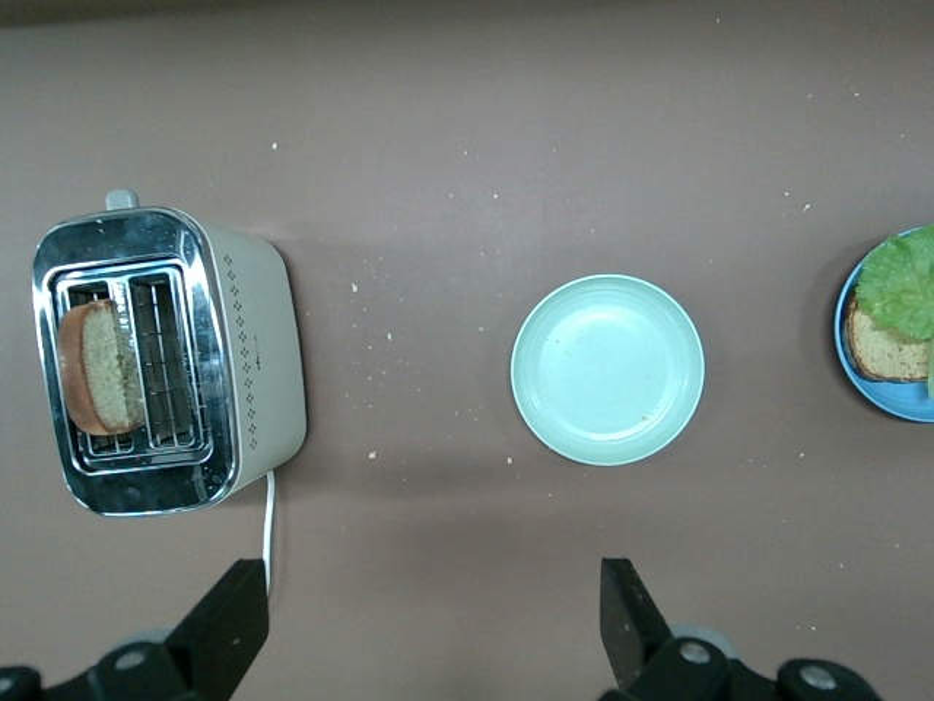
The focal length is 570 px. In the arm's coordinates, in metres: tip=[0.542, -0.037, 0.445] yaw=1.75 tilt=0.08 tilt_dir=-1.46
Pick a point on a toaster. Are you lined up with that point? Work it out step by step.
Toaster: at (199, 292)
Going straight down, the gripper lands at: (494, 379)
Error right in the image ≈ -0.224 m
Error up in the image ≈ 0.092 m
Image right, in the arm's axes = (cos(yaw), sin(yaw)) = (cos(1.75), sin(1.75)) = (-0.178, 0.984)
Image up, in the arm's axes = (-sin(yaw), cos(yaw)) = (-0.984, -0.178)
Move = error right × image right + error up × image up = -0.224 × (-0.178, 0.984) + 0.092 × (-0.984, -0.178) = (-0.051, -0.237) m
Goal = tip + move = (0.542, -0.037) + (-0.051, -0.237) = (0.491, -0.274) m
Length of the move = √((-0.051)² + (-0.237)²) = 0.242 m
Lined up (within 0.02 m)? 0.242 ≥ 0.02, so no
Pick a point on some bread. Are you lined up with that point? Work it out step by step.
Bread: at (95, 354)
Going straight down, the gripper lands at: (494, 379)
Error right in the image ≈ -0.290 m
Error up in the image ≈ 0.047 m
Image right, in the arm's axes = (cos(yaw), sin(yaw)) = (cos(1.75), sin(1.75)) = (-0.178, 0.984)
Image up, in the arm's axes = (-sin(yaw), cos(yaw)) = (-0.984, -0.178)
Move = error right × image right + error up × image up = -0.290 × (-0.178, 0.984) + 0.047 × (-0.984, -0.178) = (0.005, -0.294) m
Goal = tip + move = (0.542, -0.037) + (0.005, -0.294) = (0.547, -0.331) m
Length of the move = √(0.005² + (-0.294)²) = 0.294 m
Lined up (within 0.02 m)? 0.294 ≥ 0.02, so no
